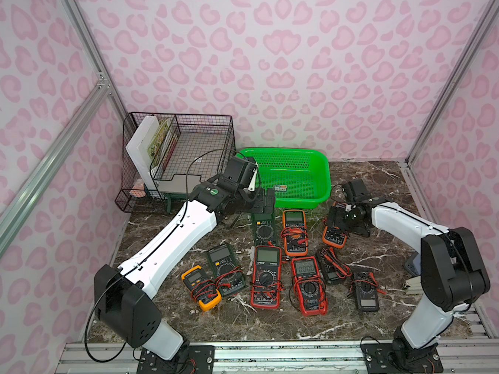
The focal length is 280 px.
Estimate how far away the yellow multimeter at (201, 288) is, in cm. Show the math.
Endpoints: (188, 270), (214, 307)
Physical span: about 14.6 cm
Apparent span = sqrt((214 - 188)^2 + (307 - 270)^2) = 45 px
Distance from the camera = focal length * physical span / apparent span = 280 * 14.6 / 45 = 90.8 cm
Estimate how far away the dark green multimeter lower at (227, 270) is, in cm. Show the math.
Endpoints: (213, 273), (241, 266)
Physical span: about 9.2 cm
Apparent span = sqrt((241 - 213)^2 + (273 - 266)^2) = 29 px
Distance from the camera = focal length * physical span / apparent span = 280 * 9.2 / 29 = 88.8 cm
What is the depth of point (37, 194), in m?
0.650
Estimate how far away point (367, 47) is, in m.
0.902
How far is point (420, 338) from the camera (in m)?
0.607
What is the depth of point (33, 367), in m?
0.674
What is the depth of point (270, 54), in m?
0.920
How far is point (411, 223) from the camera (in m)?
0.576
